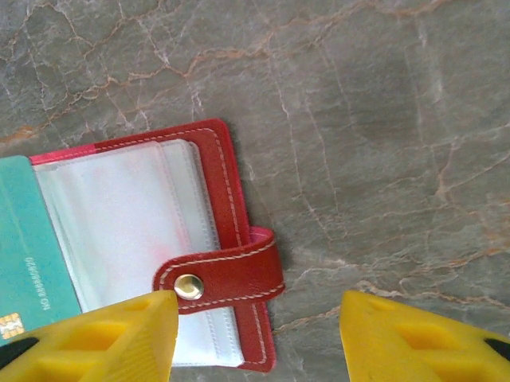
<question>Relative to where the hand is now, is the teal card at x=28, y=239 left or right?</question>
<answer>left</answer>
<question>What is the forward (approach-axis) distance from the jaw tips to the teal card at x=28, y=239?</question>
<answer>39 mm</answer>
